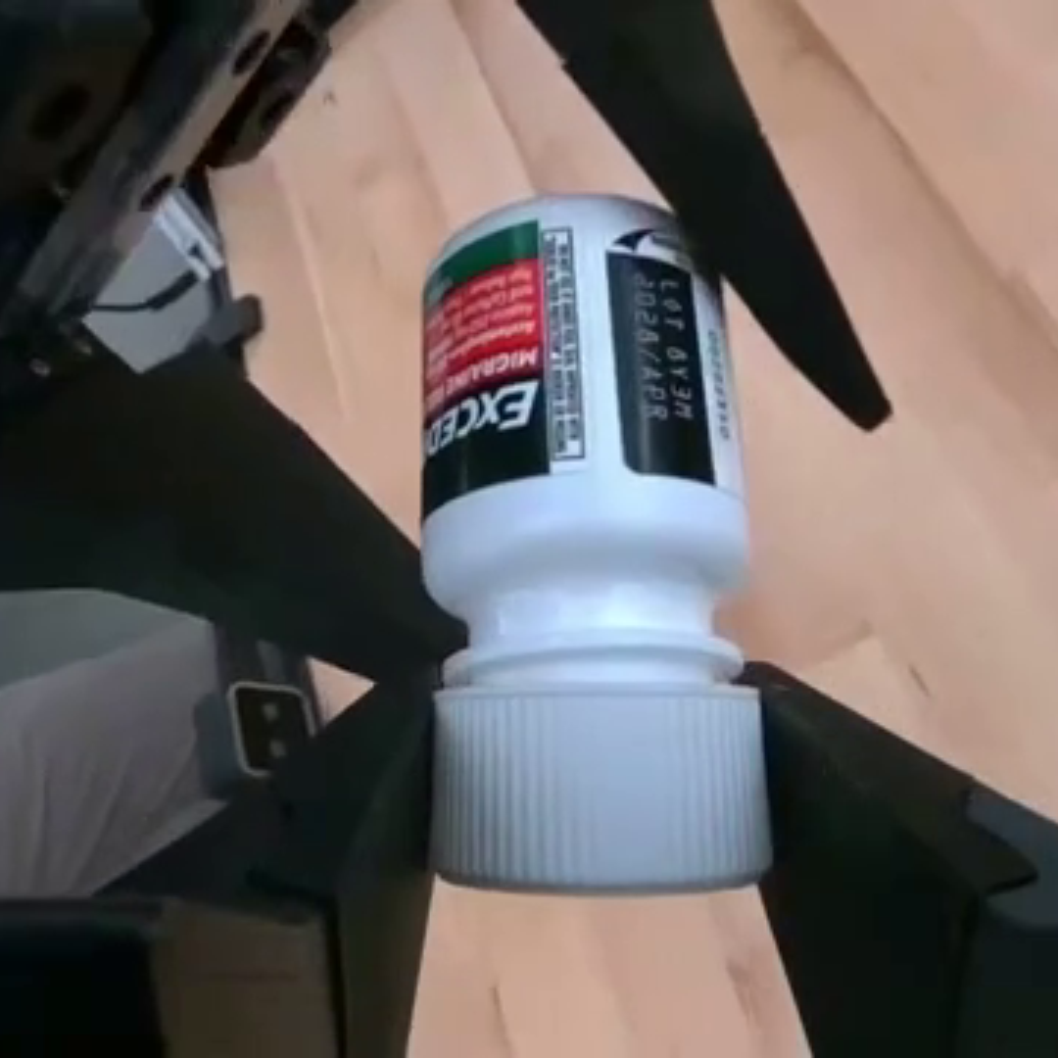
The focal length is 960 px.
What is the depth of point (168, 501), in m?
0.135
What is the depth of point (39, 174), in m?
0.106
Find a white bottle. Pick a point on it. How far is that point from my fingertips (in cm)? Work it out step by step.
Where the fingertips would meet: pixel (599, 697), depth ≈ 10.9 cm
White bottle: pixel (603, 797), depth ≈ 8.2 cm
Forward = object depth − fingertip depth = 8.2 − 10.9 = -2.7 cm
Right of the fingertips ≈ -0.2 cm
Down from the fingertips ≈ 0.4 cm
Distance = √(forward² + right² + down²) = √((-2.7)² + (-0.2)² + 0.4²) = 2.7 cm
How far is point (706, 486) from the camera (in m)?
0.090
